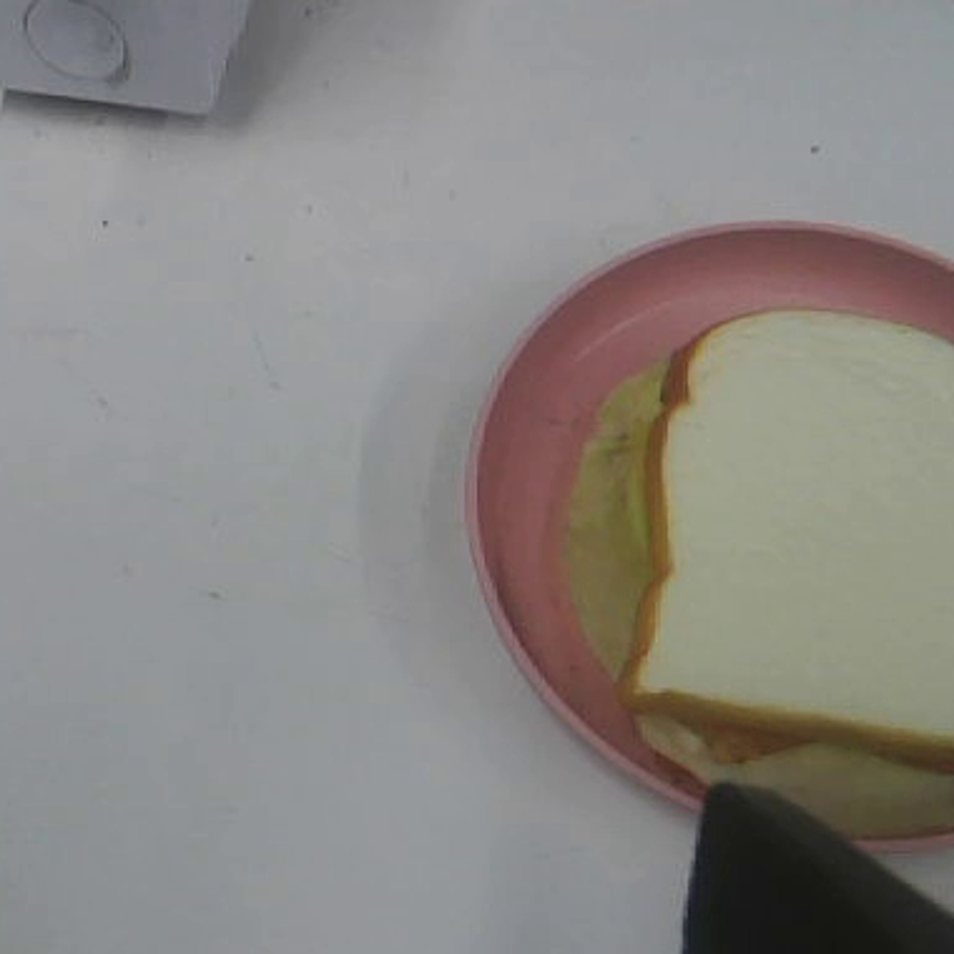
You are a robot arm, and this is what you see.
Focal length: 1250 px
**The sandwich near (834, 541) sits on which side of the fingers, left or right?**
right

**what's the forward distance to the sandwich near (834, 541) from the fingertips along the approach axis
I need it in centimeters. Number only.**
22.6

